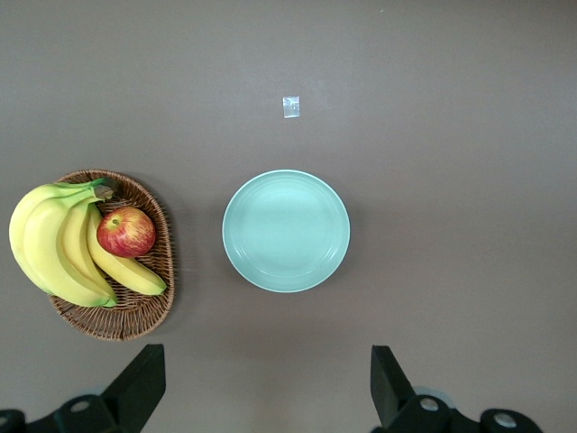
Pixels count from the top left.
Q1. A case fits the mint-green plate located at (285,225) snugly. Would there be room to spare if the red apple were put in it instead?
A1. Yes.

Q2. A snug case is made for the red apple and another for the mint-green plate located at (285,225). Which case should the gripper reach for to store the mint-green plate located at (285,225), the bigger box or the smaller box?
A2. The bigger box.

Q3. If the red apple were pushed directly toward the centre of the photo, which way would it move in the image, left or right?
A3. Right.

